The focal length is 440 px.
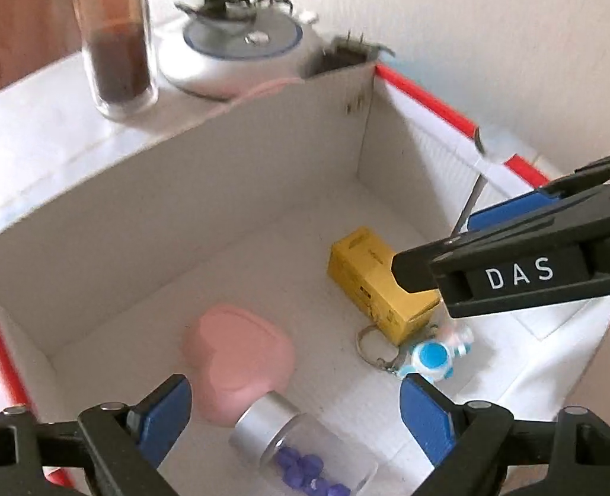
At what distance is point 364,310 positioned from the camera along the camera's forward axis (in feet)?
0.925

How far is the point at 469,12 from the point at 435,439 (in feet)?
1.658

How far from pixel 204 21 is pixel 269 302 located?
12.89 inches

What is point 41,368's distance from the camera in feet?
0.654

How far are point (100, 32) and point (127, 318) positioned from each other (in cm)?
23.0

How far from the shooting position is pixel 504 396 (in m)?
0.257

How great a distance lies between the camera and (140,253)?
248 mm

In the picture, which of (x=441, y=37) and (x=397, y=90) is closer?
(x=397, y=90)

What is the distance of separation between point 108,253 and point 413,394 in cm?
18.0

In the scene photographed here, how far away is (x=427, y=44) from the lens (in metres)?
0.519

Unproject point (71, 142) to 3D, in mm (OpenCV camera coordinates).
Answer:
(-208, -97, 354)

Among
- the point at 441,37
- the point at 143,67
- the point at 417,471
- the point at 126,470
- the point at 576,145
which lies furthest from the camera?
the point at 441,37

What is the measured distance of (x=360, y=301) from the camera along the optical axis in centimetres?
28.0

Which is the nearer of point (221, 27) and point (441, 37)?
point (221, 27)

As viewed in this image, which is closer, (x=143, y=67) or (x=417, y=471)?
(x=417, y=471)

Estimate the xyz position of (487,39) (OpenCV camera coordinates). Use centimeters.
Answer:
(21.5, -24.9, 45.6)

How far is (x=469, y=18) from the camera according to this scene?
0.456m

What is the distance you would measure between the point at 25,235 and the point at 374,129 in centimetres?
24.0

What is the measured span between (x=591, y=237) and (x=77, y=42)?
0.897 m

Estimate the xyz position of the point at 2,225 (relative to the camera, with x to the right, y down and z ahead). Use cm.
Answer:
(-24.0, -2.1, 29.6)

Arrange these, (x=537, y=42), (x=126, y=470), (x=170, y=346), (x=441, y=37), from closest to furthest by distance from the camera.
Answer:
(x=126, y=470) → (x=170, y=346) → (x=537, y=42) → (x=441, y=37)

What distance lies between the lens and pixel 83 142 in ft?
1.168

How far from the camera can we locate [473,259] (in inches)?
4.88
